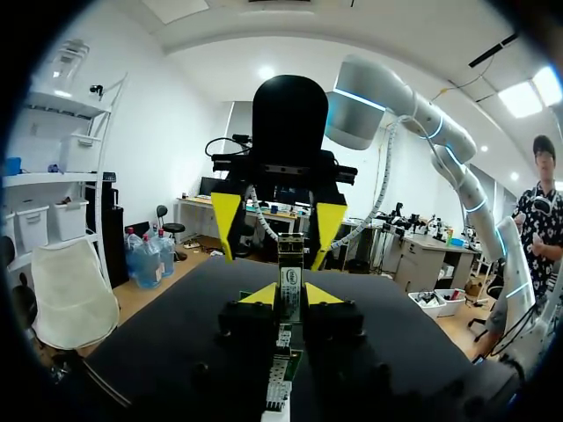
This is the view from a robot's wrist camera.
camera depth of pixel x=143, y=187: 5.7 feet
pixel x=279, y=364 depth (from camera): 0.3 feet
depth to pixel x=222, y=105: 9.8 feet
